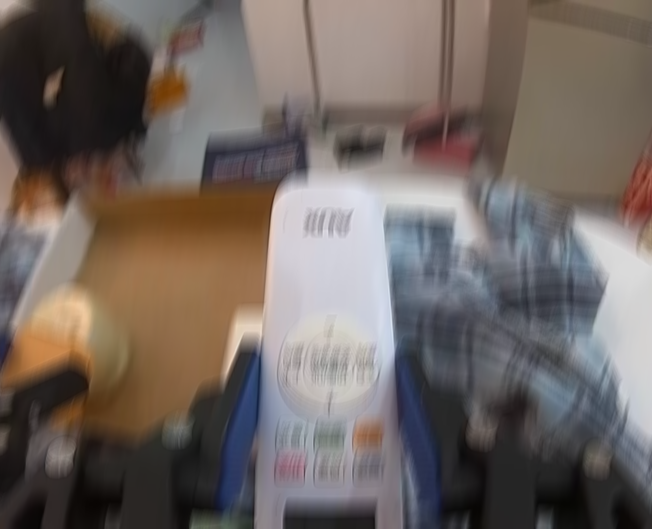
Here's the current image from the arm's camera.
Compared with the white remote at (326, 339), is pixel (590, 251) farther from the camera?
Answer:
yes
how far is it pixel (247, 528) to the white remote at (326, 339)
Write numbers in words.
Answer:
five inches
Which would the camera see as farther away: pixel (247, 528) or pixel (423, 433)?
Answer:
pixel (247, 528)
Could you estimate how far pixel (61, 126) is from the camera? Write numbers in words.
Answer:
forty-five inches
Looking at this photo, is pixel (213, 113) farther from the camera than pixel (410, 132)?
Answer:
yes
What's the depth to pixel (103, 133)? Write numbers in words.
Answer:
forty-nine inches
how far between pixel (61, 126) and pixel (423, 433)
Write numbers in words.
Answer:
sixty inches
